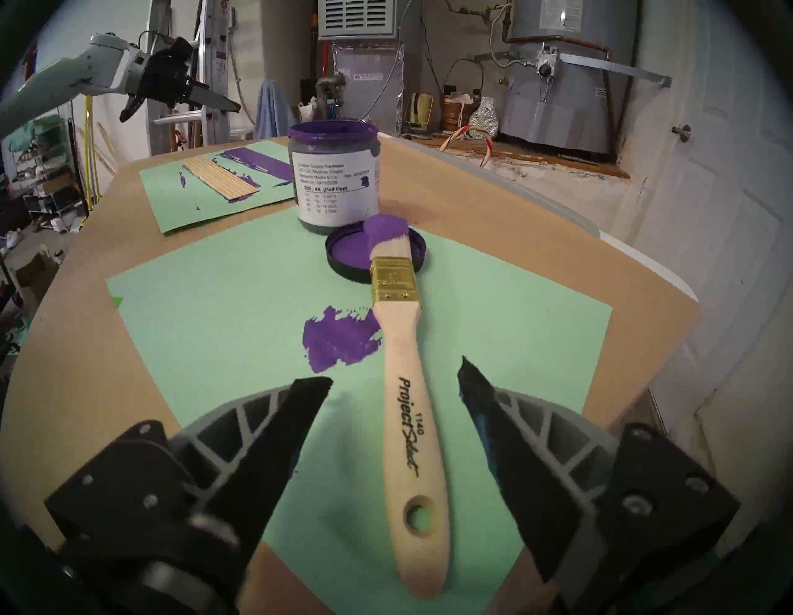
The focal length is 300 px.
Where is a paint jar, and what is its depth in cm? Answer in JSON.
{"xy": [334, 154], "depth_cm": 20.5}
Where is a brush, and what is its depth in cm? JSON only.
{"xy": [414, 481], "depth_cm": 9.5}
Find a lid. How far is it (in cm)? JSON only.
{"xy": [345, 248], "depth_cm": 22.0}
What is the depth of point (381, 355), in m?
0.150
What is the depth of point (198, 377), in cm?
13.3
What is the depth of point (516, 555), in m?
0.086
